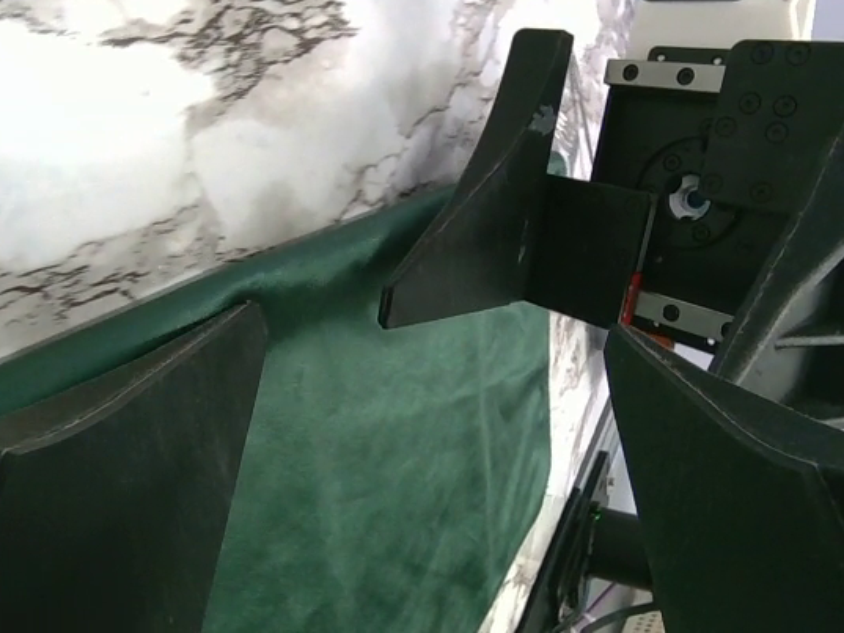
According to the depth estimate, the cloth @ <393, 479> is 23 centimeters from the camera.
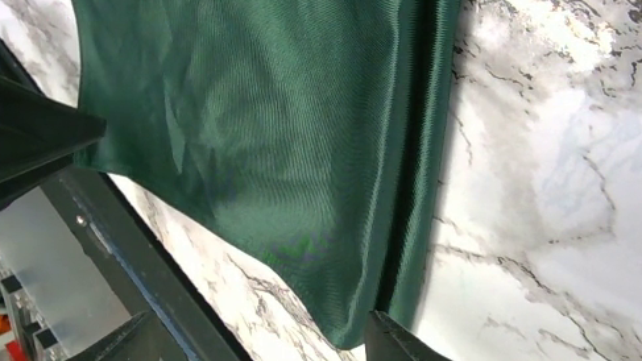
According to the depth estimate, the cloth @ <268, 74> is 21 centimeters from the camera.
